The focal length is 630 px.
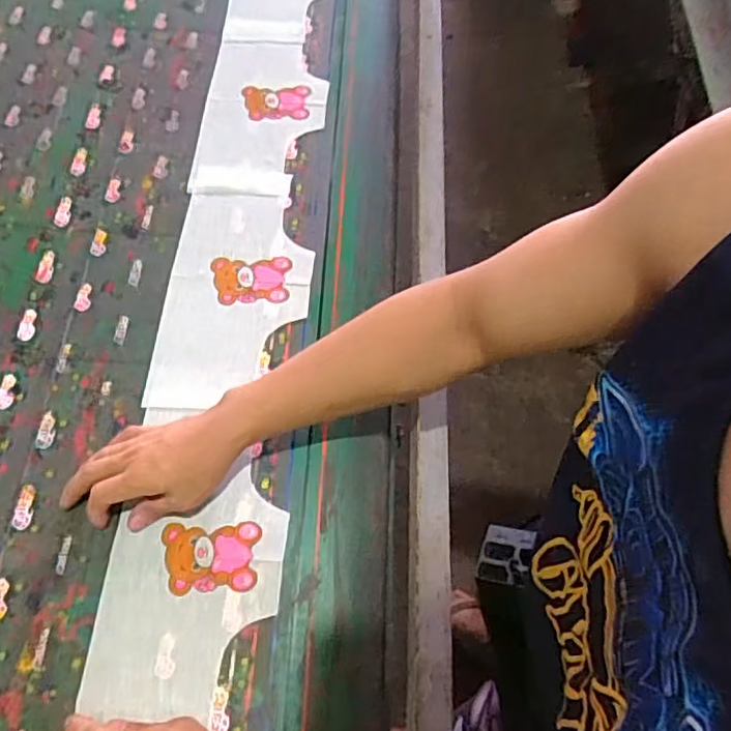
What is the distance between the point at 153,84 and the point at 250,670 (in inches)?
27.69

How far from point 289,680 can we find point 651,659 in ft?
0.970

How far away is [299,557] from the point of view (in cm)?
56.4

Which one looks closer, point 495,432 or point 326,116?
point 326,116

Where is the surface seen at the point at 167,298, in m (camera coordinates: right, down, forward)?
(-0.214, -0.072, 0.680)

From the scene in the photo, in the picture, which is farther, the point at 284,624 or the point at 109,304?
the point at 109,304

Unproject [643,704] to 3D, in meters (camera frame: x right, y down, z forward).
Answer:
(0.152, 0.185, 0.344)

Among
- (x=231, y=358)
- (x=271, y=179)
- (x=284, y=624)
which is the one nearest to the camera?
(x=284, y=624)

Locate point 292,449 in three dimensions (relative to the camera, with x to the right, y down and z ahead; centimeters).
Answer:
(-7.0, 8.1, 60.5)

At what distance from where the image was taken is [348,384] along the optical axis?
515mm

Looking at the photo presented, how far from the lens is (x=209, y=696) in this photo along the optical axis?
51.5 centimetres

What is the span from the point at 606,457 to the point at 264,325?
374 millimetres

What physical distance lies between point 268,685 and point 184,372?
30.2 centimetres

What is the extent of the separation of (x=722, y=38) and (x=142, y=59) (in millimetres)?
810

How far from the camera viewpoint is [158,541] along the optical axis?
0.567 metres

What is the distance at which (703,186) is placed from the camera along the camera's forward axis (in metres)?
0.315

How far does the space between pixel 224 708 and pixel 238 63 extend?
0.750 meters

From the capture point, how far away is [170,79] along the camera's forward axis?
822mm

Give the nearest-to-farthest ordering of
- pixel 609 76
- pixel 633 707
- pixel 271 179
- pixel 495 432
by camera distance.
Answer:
1. pixel 633 707
2. pixel 271 179
3. pixel 495 432
4. pixel 609 76

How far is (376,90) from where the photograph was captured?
32.43 inches

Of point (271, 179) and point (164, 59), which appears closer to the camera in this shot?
point (271, 179)

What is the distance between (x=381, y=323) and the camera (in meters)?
0.514

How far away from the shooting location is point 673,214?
0.328m
